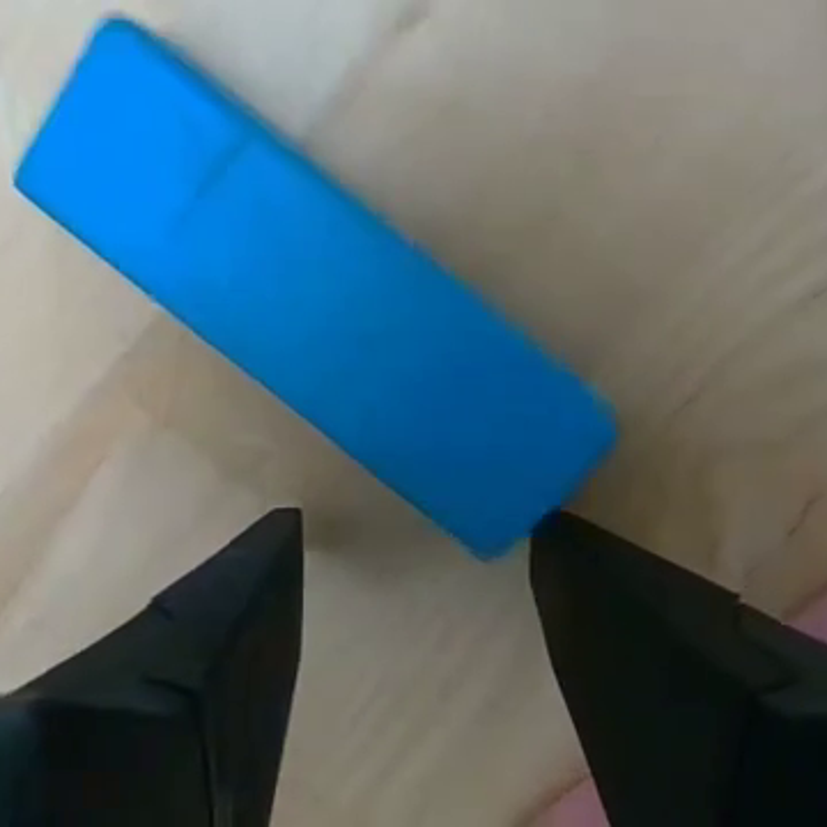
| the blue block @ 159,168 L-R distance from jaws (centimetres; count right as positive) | -3.2 |
